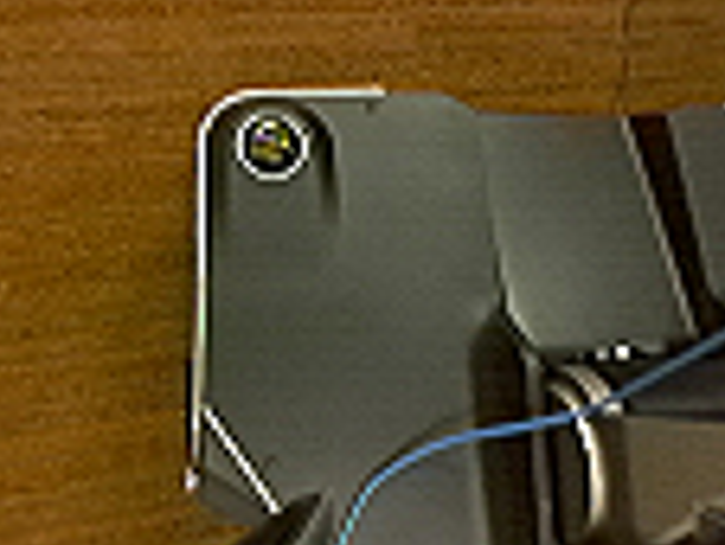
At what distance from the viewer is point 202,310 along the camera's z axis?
0.425 m

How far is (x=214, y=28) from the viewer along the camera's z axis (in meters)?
0.752

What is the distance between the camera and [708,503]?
0.301 meters

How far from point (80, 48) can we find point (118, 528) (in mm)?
562

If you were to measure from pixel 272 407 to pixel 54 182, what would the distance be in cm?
45.2

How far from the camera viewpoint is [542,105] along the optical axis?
0.808 meters

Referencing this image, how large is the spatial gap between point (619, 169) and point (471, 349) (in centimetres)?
26.0

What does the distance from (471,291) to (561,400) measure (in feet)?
0.374

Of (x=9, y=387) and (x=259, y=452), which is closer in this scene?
(x=259, y=452)

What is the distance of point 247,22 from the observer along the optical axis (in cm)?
75.8

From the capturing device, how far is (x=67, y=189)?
70.3 cm

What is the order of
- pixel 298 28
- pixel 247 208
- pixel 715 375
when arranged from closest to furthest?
pixel 715 375 → pixel 247 208 → pixel 298 28

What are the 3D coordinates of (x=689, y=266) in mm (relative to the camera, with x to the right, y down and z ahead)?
(300, -6, 511)

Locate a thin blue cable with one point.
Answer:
(510, 426)

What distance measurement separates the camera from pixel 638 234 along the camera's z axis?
20.93 inches

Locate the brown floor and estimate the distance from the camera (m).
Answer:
[28, 208], 0.695 m

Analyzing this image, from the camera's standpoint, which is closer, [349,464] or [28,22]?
[349,464]

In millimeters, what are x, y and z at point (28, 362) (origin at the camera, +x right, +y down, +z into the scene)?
(-363, 99, 671)

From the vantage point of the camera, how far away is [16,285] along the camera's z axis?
681 mm
